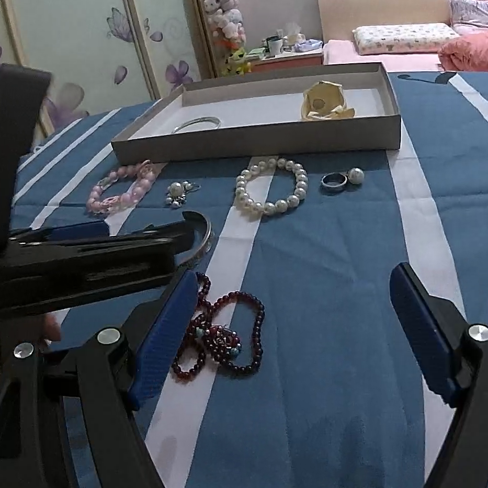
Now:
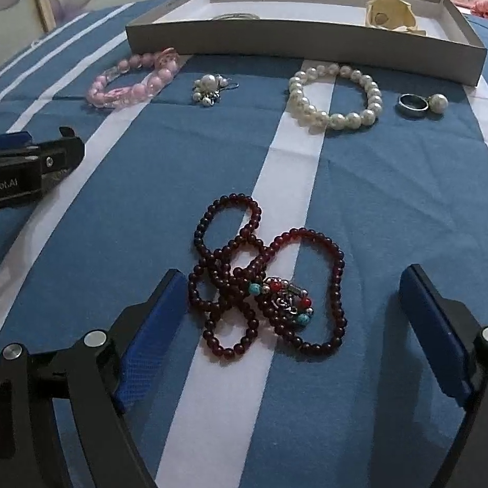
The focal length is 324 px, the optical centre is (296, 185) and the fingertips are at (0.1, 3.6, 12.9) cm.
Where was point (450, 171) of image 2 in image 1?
[359, 233]
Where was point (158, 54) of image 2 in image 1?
[138, 165]
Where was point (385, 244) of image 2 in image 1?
[297, 297]
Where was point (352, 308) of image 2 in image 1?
[269, 343]
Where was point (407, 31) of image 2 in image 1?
[333, 114]
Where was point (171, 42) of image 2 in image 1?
[148, 154]
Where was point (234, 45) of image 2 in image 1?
[196, 153]
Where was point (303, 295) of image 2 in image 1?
[234, 335]
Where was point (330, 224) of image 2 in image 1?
[258, 287]
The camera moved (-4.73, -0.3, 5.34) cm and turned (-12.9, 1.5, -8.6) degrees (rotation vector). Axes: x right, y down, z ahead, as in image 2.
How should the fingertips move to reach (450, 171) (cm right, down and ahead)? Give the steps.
Same point in image 1: (359, 233)
Lens distortion: too large to triangulate
Depth by eye ≈ 15.7 cm
Right of the camera ≈ 8.1 cm
Down from the camera ≈ -0.7 cm
Offset = (right, down, depth) - fingertips = (8.1, -0.7, 15.7) - (0.1, 3.6, 12.9) = (8.0, -4.3, 2.8) cm
Between the fingers? no
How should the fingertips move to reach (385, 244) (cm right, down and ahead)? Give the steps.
Same point in image 1: (297, 297)
Lens distortion: small
Corrected for the turn = (297, 297) rotated by (12.9, -1.5, 8.6) degrees = (278, 219)
Disparity in x = 278 - 385 = -107 px
Pixels from centre = 278 - 296 = -18 px
Depth = (focal length · move right - pixels from centre · move ahead) / disparity = (324 · (-4.73) - (-18) · 5.34) / (-107) = (-1532.52 - (-96.12)) / (-107) = -1436.4 / (-107) = 13.4 cm
Right of the camera = (x - centre x) · depth / focal length = (385 - 296) · 13.4 / 324 = 3.7 cm
Down from the camera = (y - centre y) · depth / focal length = (244 - 185) · 13.4 / 324 = 2.4 cm
Offset = (right, down, depth) - fingertips = (3.7, 2.4, 13.4) - (0.1, 3.6, 12.9) = (3.6, -1.2, 0.5) cm
Between the fingers? maybe
